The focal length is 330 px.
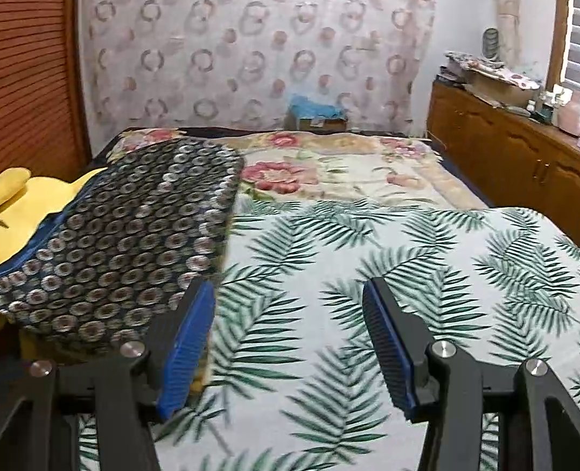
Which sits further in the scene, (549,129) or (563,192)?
(549,129)

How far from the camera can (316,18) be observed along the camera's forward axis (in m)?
1.72

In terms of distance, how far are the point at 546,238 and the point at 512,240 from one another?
8.6cm

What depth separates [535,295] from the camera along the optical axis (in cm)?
32.9

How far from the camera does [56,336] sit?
0.578ft

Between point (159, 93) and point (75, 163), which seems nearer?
point (75, 163)

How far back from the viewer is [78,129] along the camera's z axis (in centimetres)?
101.1

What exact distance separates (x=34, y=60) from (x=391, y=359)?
109.5 cm

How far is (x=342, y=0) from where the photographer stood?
5.435ft

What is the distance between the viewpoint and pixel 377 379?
0.811 feet

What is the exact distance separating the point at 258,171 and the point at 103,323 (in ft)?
3.38

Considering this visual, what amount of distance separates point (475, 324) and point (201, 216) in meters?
0.29

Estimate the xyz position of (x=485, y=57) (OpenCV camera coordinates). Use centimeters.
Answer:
(147.4, -128.1, 188.9)

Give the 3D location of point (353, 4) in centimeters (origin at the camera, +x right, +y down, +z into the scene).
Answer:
(40.0, -142.7, 167.2)

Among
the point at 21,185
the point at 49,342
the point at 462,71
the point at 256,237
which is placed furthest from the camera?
the point at 462,71

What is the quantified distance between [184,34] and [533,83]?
7.006 feet

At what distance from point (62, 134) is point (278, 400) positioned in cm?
112.0

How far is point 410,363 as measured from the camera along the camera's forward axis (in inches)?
2.98

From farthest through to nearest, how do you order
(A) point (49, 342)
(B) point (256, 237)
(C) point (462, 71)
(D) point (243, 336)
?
1. (C) point (462, 71)
2. (B) point (256, 237)
3. (D) point (243, 336)
4. (A) point (49, 342)

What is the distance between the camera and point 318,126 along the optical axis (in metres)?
1.89

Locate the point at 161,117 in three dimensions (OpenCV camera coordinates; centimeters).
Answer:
(-83.5, -74.7, 192.2)

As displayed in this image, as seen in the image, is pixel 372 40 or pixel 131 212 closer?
pixel 131 212

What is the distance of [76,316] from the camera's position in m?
0.19
